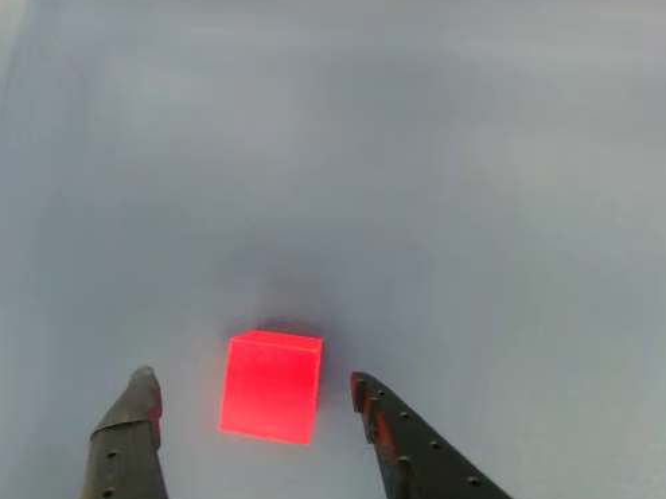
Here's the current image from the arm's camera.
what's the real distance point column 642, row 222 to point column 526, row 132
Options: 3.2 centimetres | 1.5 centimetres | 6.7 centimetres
6.7 centimetres
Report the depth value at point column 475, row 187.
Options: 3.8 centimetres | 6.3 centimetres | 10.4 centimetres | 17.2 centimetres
17.2 centimetres
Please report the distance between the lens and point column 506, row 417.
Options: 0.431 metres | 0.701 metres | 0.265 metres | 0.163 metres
0.163 metres
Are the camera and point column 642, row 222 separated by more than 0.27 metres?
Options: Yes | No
No
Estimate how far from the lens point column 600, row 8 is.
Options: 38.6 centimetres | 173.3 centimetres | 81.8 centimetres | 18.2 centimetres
18.2 centimetres
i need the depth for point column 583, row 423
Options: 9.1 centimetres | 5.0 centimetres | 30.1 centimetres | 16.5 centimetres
16.5 centimetres
